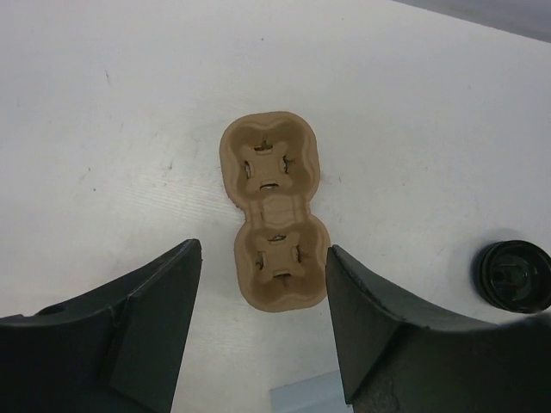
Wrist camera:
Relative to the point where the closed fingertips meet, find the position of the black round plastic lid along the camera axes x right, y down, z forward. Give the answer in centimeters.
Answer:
(31.3, 6.6, 28.1)
